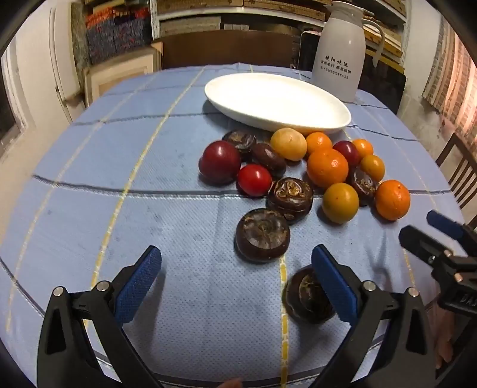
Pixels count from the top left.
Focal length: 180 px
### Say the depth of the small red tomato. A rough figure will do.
16 cm

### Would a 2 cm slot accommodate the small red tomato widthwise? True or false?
False

